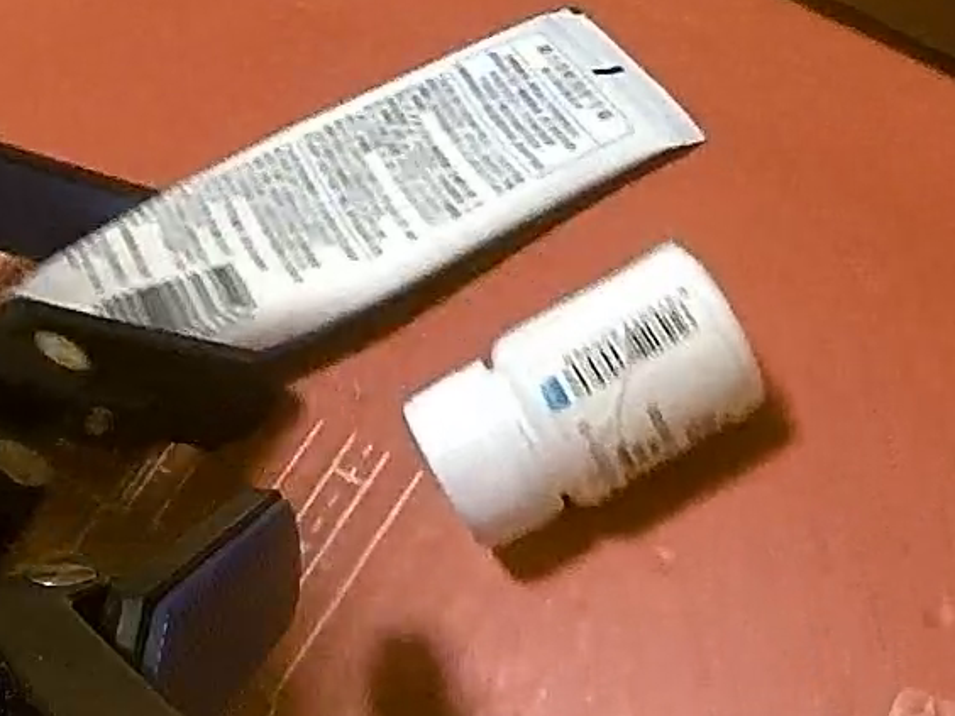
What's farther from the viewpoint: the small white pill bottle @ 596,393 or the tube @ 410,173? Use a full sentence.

Between the small white pill bottle @ 596,393 and the tube @ 410,173, the one lying at greater depth is the tube.

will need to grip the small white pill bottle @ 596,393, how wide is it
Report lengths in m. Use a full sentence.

The true width of the small white pill bottle @ 596,393 is 0.027 m.

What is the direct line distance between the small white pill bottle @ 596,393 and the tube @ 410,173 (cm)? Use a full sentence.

Measured point to point, the small white pill bottle @ 596,393 and the tube @ 410,173 are 6.8 cm apart.

